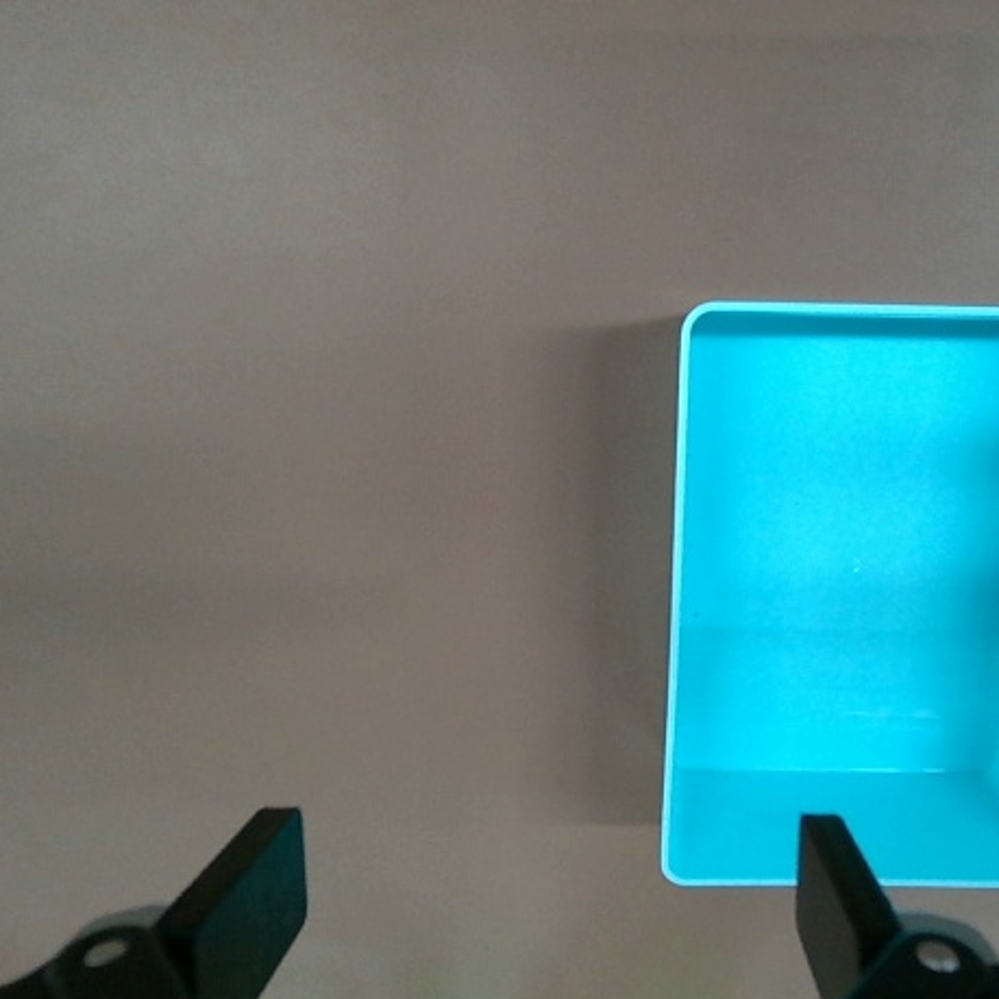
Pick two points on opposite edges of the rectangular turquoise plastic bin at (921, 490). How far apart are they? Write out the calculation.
Real size ≈ 32.4 cm
Edge pixels: (919, 882), (942, 308)
Apparent size = √((942 - 919)² + (882 - 308)²) = 574 px
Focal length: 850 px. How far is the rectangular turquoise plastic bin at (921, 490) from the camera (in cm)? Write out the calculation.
Depth = focal length × real size / apparent size = 850 × 32.4 / 574 = 48.0 cm
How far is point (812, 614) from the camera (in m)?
0.528
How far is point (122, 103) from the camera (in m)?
0.447
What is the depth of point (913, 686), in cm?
54.1
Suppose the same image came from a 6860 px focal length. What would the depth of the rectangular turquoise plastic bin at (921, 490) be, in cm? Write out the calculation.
Depth = focal length × real size / apparent size = 6860 × 32.4 / 574 = 387.2 cm
